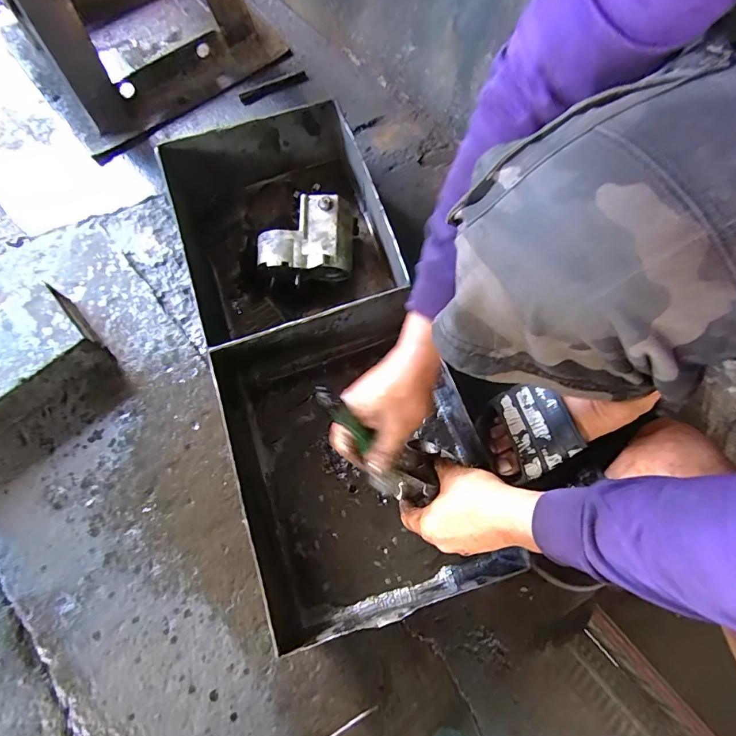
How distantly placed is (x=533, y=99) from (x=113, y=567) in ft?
2.241

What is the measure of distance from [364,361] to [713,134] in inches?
19.12

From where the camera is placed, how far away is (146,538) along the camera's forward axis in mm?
578

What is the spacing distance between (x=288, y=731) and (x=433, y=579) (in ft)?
0.797

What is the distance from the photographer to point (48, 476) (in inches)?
23.77

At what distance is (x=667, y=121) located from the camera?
199 mm

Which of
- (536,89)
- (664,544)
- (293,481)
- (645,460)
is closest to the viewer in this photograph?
(664,544)

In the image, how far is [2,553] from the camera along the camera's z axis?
1.903 ft

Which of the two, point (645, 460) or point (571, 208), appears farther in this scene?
point (645, 460)

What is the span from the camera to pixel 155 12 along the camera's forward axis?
89.1 centimetres

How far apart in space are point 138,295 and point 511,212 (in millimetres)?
648

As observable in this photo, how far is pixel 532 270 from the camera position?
210 mm

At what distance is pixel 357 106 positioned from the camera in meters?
0.816

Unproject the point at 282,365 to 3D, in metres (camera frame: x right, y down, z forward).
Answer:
(-0.122, -0.003, 0.625)

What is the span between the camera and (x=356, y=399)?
1.404 feet

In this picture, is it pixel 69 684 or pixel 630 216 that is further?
pixel 69 684

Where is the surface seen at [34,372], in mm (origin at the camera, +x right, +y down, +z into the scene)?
(-447, 7, 591)

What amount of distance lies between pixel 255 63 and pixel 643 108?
33.68 inches

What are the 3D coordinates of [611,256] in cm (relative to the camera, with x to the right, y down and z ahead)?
(10.8, -4.9, 19.0)

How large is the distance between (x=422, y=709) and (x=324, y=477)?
296 millimetres

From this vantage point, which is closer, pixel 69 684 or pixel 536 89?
pixel 536 89

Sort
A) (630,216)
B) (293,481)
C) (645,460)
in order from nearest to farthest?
(630,216)
(645,460)
(293,481)

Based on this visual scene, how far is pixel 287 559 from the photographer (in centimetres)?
54.4
